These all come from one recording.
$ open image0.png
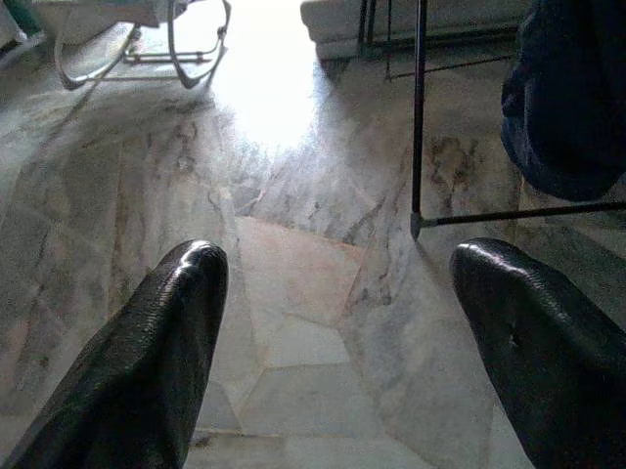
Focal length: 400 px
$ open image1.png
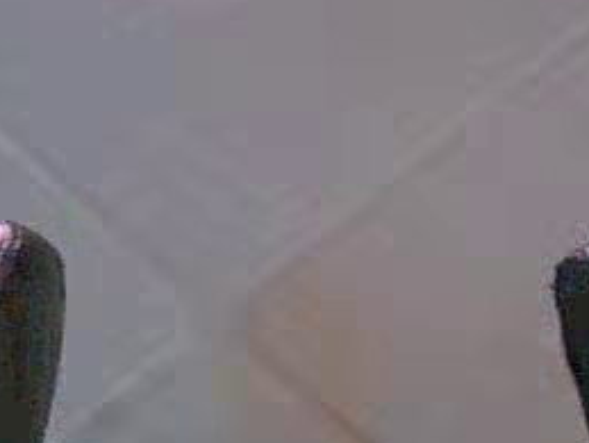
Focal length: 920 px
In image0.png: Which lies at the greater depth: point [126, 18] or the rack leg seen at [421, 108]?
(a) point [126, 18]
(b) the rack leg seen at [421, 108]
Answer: a
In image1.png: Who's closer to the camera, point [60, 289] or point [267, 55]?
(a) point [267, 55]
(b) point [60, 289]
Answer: b
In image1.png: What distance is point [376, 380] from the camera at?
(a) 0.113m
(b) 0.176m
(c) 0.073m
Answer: b
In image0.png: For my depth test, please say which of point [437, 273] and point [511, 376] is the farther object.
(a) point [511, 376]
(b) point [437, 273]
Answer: b
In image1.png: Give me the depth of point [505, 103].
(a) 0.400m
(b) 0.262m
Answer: b
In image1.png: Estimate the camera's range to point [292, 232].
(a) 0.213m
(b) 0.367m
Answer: a
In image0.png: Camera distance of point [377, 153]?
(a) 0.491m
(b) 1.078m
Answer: b
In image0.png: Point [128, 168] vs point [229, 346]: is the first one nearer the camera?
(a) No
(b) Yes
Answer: a
